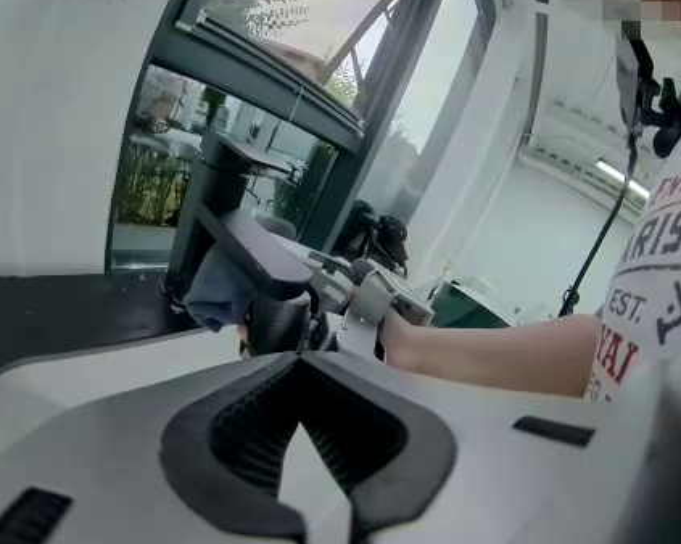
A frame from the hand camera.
Point (76, 309) lies at a distance from the black faucet at (250, 242) of about 19 cm.
In camera coordinates, the black faucet at (250, 242) has a depth of 17 cm.
Measured point to point, point (446, 263) and point (327, 198) are 200 cm apart.
